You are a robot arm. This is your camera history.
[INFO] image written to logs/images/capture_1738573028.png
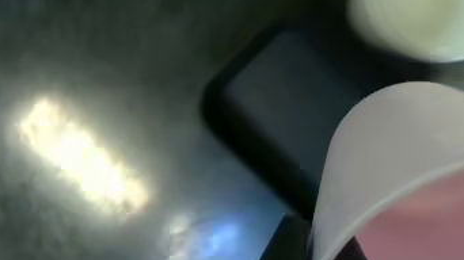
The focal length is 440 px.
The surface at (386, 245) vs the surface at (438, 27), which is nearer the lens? The surface at (386, 245) is in front.
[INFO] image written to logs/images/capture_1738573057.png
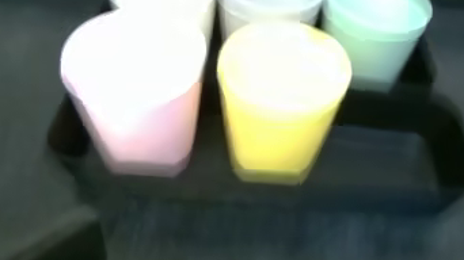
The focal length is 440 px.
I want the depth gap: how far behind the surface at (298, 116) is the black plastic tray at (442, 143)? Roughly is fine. by 3 in
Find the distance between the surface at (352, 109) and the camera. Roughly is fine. Depth: 12 in.
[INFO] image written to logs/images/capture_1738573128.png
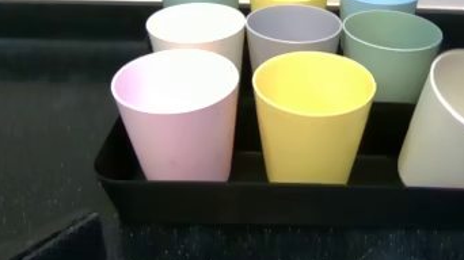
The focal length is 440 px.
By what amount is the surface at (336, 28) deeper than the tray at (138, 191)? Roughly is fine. 3 in more distance.
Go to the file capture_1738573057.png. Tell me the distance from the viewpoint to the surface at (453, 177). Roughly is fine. That's 11 in.
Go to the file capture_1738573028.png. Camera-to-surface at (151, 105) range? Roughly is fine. The surface at (151, 105) sits about 11 in away.
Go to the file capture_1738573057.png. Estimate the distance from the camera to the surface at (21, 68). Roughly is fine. 15 in, roughly.
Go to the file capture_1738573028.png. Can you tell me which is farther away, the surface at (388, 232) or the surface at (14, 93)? The farther one is the surface at (14, 93).
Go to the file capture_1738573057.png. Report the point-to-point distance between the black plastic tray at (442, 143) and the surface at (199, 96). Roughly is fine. They're about 7 in apart.
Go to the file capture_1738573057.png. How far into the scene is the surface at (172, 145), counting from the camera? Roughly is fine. Roughly 10 in from the viewpoint.
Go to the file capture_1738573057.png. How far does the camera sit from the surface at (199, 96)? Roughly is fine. Its depth is about 10 in.
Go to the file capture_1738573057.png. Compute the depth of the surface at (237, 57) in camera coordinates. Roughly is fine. It's roughly 10 in from the lens.
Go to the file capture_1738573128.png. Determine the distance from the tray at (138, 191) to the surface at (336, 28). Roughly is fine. Roughly 8 in in a straight line.
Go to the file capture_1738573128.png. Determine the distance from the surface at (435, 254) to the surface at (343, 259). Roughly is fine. Close to 2 in.
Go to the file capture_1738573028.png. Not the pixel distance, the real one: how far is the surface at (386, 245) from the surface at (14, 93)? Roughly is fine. Estimated: 9 in.
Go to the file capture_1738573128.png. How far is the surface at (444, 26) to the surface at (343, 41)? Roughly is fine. Straight line: 9 in.
